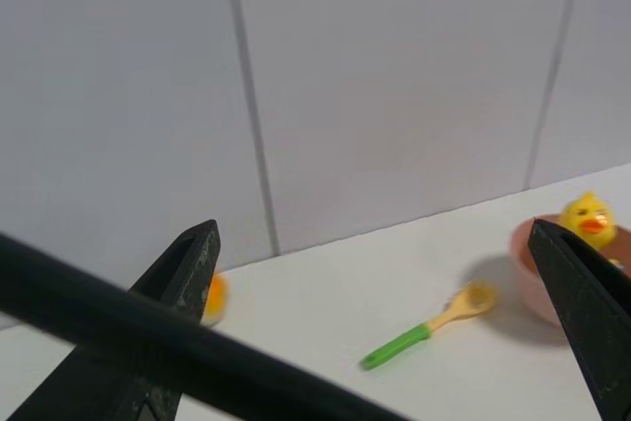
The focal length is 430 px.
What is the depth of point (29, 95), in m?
0.38
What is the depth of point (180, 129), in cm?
44.6
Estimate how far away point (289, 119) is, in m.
0.48
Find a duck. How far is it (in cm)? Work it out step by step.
Location: (588, 221)
Edge pixels: (570, 203), (615, 237)
Span in the image = sqrt((615 - 570)^2 + (237 - 203)^2) = 56 px
Real span ≈ 5.3 cm
Depth = focal length * real span / span in the image = 430 * 5.3 / 56 = 40.7 cm
